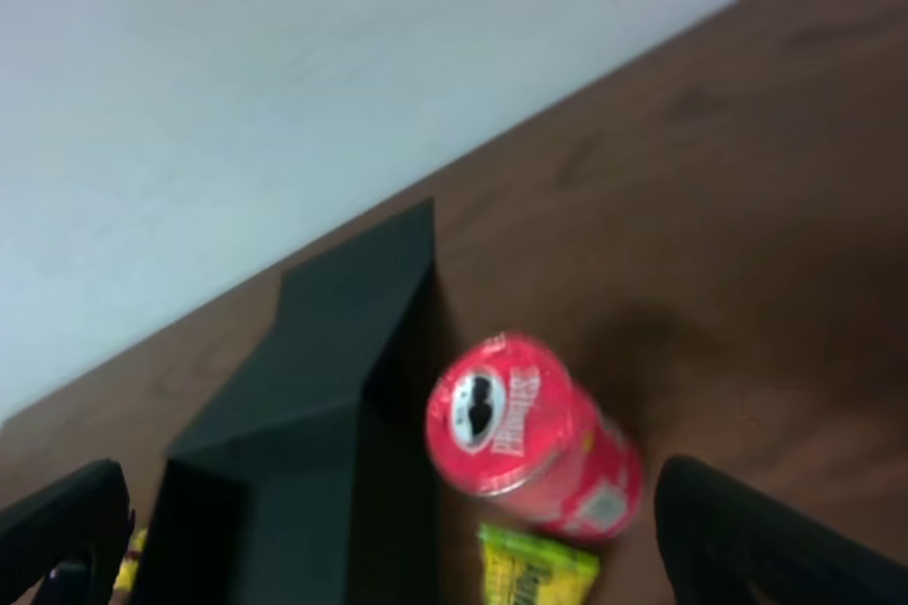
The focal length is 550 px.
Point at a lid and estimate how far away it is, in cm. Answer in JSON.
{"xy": [510, 410], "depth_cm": 22.9}
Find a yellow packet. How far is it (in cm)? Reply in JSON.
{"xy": [540, 572], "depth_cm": 25.5}
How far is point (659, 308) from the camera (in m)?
0.316
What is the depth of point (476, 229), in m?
0.444
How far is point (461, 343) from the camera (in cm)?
39.5
